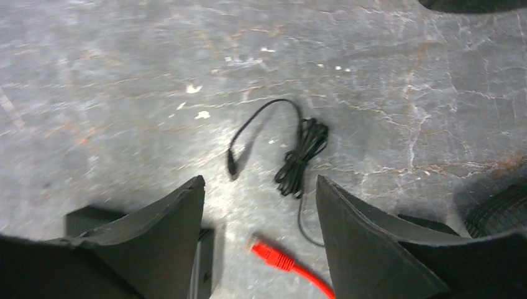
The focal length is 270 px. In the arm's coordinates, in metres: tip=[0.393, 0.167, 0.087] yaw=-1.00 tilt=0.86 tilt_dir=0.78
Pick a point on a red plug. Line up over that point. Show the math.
Red plug: pixel (277, 258)
Spot straight below the gripper: (280, 168)
Error right in the picture ≈ -0.003 m
Error up in the picture ≈ -0.075 m
Picture right, in the arm's axes = (cos(yaw), sin(yaw)) = (cos(-1.00), sin(-1.00)) = (0.540, -0.841)
Picture up, in the arm's axes = (-sin(yaw), cos(yaw)) = (0.841, 0.540)
Move = error right × picture right + error up × picture up = -0.003 × (0.540, -0.841) + (-0.075) × (0.841, 0.540) = (-0.065, -0.038) m
Goal = tip + move = (0.393, 0.167) + (-0.065, -0.038) = (0.328, 0.129) m
Length of the move = √((-0.065)² + (-0.038)²) = 0.075 m
Already lined up (within 0.02 m)? 0.075 ≥ 0.02, so no
